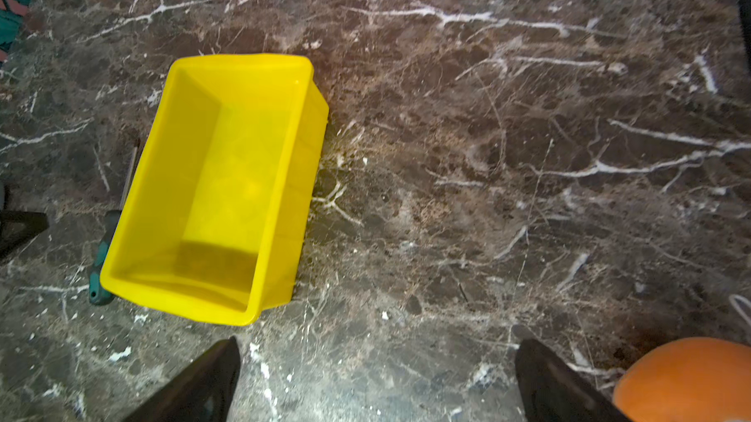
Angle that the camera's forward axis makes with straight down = 17 deg
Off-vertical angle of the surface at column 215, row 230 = 87 deg
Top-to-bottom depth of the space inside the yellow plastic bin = 7.3 centimeters
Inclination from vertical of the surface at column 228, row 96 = 8 deg
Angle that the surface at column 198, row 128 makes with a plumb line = 1 deg
